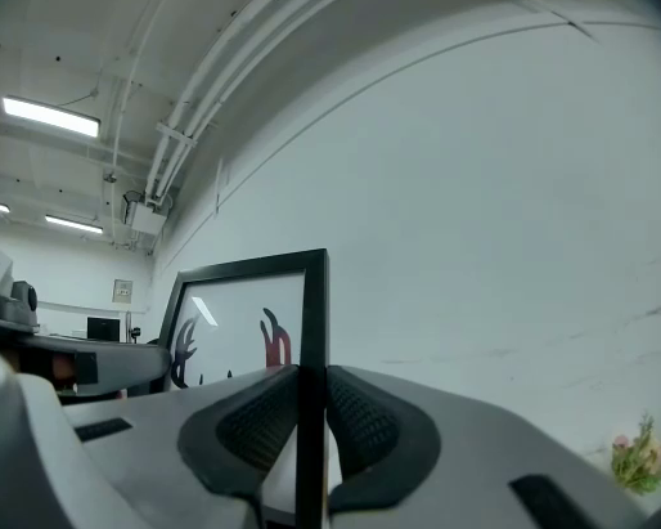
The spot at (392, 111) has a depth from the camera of 61.1 centimeters.
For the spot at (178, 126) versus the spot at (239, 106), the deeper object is the spot at (239, 106).
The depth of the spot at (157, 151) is 128.7 centimeters.
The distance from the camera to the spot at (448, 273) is 44.1 centimeters.
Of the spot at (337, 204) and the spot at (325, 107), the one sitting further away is the spot at (325, 107).
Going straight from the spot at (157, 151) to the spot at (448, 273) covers 235.9 centimeters.
